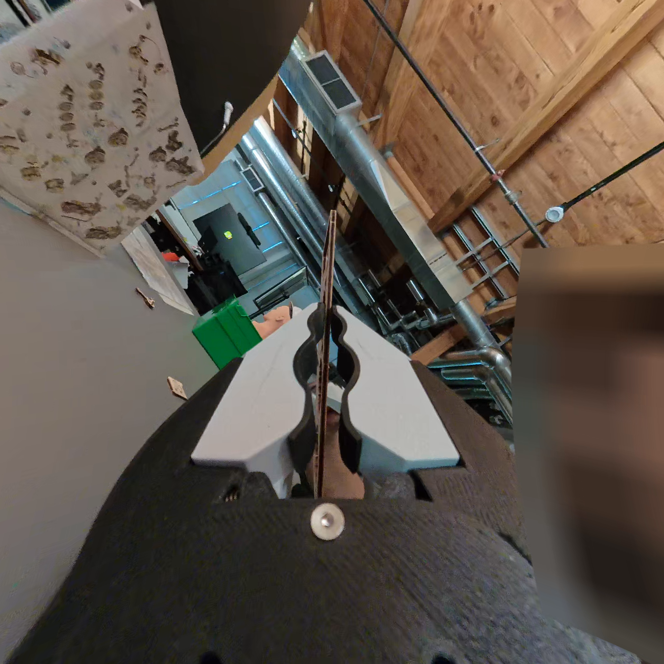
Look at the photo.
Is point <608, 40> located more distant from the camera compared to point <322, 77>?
Nope
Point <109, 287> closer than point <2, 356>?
Nope
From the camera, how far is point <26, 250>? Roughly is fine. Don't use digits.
Eight inches
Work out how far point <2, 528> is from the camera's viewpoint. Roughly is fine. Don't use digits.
Four inches
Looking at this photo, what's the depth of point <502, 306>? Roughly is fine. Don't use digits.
One hundred sixteen inches
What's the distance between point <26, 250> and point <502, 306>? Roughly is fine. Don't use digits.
One hundred thirty-five inches
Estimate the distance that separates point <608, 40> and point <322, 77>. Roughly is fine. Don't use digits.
Eighty-nine inches
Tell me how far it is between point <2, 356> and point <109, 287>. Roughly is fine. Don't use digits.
Seven inches
